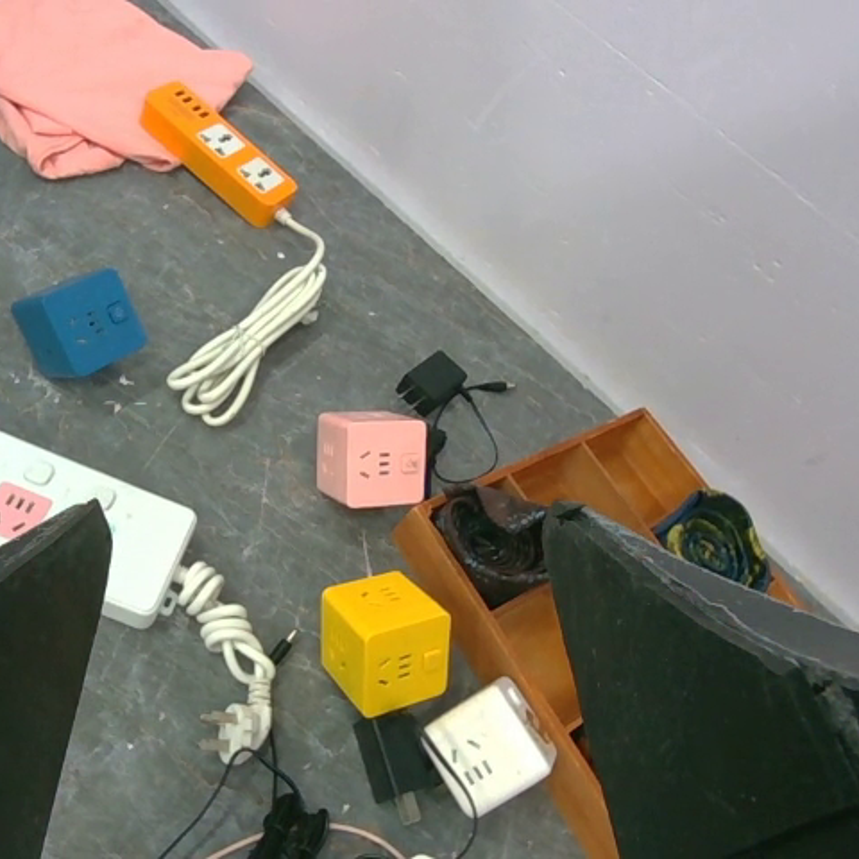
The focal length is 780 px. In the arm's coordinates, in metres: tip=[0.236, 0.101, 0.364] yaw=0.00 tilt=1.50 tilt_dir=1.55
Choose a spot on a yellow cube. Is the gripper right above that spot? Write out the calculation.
Yellow cube: pixel (383, 618)
Spot straight below the gripper: (141, 813)
Gap right in the image ≈ 0.119 m
Gap up in the image ≈ 0.100 m
Image right, in the arm's axes = (cos(yaw), sin(yaw)) = (cos(0.00), sin(0.00)) = (1.000, 0.000)
Image up, in the arm's axes = (-sin(yaw), cos(yaw)) = (0.000, 1.000)
Move = gap right × image right + gap up × image up = 0.119 × (1.000, 0.000) + 0.100 × (0.000, 1.000) = (0.119, 0.100) m
New position = tip + move = (0.236, 0.101) + (0.119, 0.100) = (0.355, 0.201) m
Distance to move = √(0.119² + 0.100²) = 0.155 m
Lined up (within 0.02 m)? 0.155 ≥ 0.02, so no
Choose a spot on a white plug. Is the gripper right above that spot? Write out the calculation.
White plug: pixel (487, 738)
Spot straight below the gripper: (141, 813)
Gap right in the image ≈ 0.184 m
Gap up in the image ≈ 0.039 m
Image right, in the arm's axes = (cos(yaw), sin(yaw)) = (cos(0.00), sin(0.00)) = (1.000, 0.000)
Image up, in the arm's axes = (-sin(yaw), cos(yaw)) = (0.000, 1.000)
Move = gap right × image right + gap up × image up = 0.184 × (1.000, 0.000) + 0.039 × (0.000, 1.000) = (0.184, 0.039) m
New position = tip + move = (0.236, 0.101) + (0.184, 0.039) = (0.420, 0.140) m
Distance to move = √(0.184² + 0.039²) = 0.188 m
Lined up (within 0.02 m)? 0.188 ≥ 0.02, so no
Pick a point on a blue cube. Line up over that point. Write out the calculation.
Blue cube: pixel (77, 321)
Spot straight below the gripper: (141, 813)
Gap right in the image ≈ -0.090 m
Gap up in the image ≈ 0.282 m
Image right, in the arm's axes = (cos(yaw), sin(yaw)) = (cos(0.00), sin(0.00)) = (1.000, 0.000)
Image up, in the arm's axes = (-sin(yaw), cos(yaw)) = (0.000, 1.000)
Move = gap right × image right + gap up × image up = -0.090 × (1.000, 0.000) + 0.282 × (0.000, 1.000) = (-0.090, 0.282) m
New position = tip + move = (0.236, 0.101) + (-0.090, 0.282) = (0.146, 0.383) m
Distance to move = √((-0.090)² + 0.282²) = 0.296 m
Lined up already (within 0.02 m)? 0.296 ≥ 0.02, so no
